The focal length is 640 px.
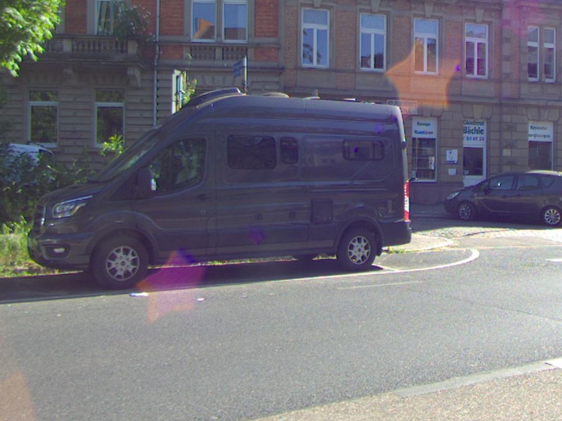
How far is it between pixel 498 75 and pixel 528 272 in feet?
57.2

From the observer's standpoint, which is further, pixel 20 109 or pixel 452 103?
pixel 452 103

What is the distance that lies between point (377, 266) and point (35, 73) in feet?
56.5

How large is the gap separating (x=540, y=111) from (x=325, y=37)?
9776 millimetres

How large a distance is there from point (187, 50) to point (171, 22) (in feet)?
3.70

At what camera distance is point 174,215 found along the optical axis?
890 cm

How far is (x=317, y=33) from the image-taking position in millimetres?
26536

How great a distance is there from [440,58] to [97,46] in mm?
13207

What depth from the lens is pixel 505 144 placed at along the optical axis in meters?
25.8

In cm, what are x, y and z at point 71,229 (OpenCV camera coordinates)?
(-264, 22, 834)

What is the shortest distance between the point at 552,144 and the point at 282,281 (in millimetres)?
21024

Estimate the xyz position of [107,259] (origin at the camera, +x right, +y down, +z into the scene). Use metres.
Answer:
(-2.24, 0.61, 8.52)

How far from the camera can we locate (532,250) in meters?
13.3

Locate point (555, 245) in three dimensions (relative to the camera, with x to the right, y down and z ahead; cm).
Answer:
(633, 79, 1434)

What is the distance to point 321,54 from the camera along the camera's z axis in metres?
26.3

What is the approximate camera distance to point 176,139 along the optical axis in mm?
8941

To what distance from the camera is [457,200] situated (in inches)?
805

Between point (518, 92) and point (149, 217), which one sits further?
point (518, 92)

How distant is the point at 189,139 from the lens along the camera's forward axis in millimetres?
9005

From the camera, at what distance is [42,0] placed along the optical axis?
10229mm

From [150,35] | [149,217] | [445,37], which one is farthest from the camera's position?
[445,37]

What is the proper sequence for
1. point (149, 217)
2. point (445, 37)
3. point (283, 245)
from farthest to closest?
point (445, 37) → point (283, 245) → point (149, 217)

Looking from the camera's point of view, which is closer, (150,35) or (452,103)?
(150,35)
